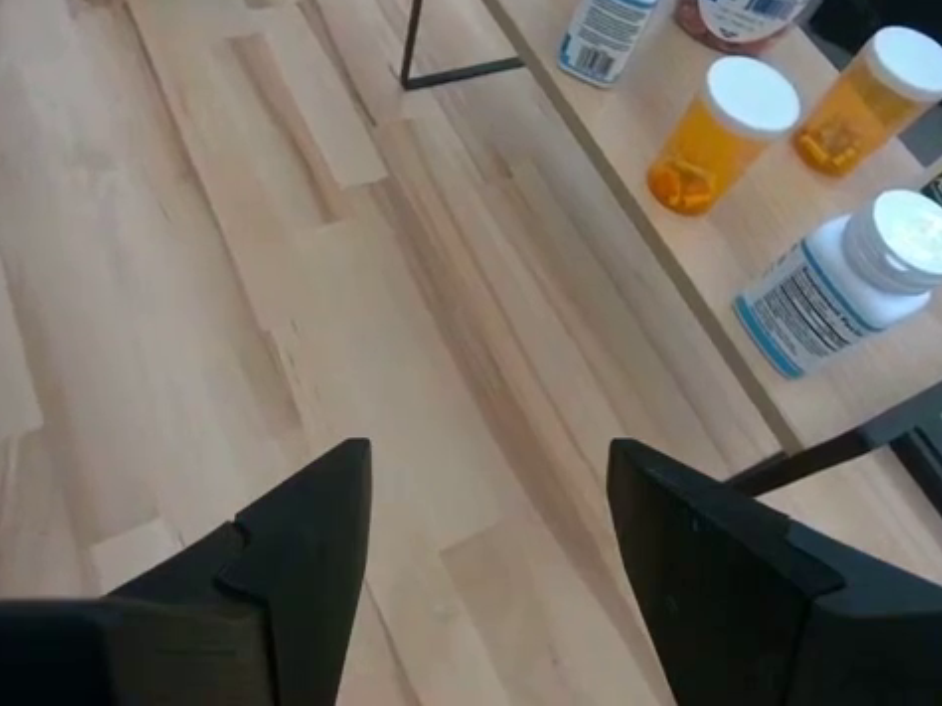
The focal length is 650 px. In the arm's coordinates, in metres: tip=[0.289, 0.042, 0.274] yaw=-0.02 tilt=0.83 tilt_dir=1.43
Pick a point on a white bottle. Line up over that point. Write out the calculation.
White bottle: pixel (853, 279)
Spot straight below the gripper: (384, 608)
Gap right in the image: about 0.168 m
Gap up in the image: about 0.107 m
Image right, in the arm's axes = (cos(yaw), sin(yaw)) = (cos(-0.02), sin(-0.02)) = (1.000, -0.020)
Image up, in the arm's axes = (-sin(yaw), cos(yaw)) = (0.020, 1.000)
Move = gap right * image right + gap up * image up = 0.168 * (1.000, -0.020) + 0.107 * (0.020, 1.000) = (0.170, 0.104) m
Goal = tip + move = (0.289, 0.042) + (0.170, 0.104) = (0.459, 0.146) m
Length of the move = sqrt(0.170^2 + 0.104^2) = 0.199 m
Lined up before the move (within 0.02 m)? 0.199 >= 0.02, so no
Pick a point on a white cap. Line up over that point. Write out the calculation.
White cap: pixel (752, 98)
Spot straight below the gripper: (384, 608)
Gap right in the image: about 0.142 m
Gap up in the image: about 0.197 m
Image right, in the arm's axes = (cos(yaw), sin(yaw)) = (cos(-0.02), sin(-0.02)) = (1.000, -0.020)
Image up, in the arm's axes = (-sin(yaw), cos(yaw)) = (0.020, 1.000)
Move = gap right * image right + gap up * image up = 0.142 * (1.000, -0.020) + 0.197 * (0.020, 1.000) = (0.146, 0.194) m
Goal = tip + move = (0.289, 0.042) + (0.146, 0.194) = (0.435, 0.236) m
Length of the move = sqrt(0.146^2 + 0.194^2) = 0.243 m
Lined up before the move (within 0.02 m)? 0.243 >= 0.02, so no
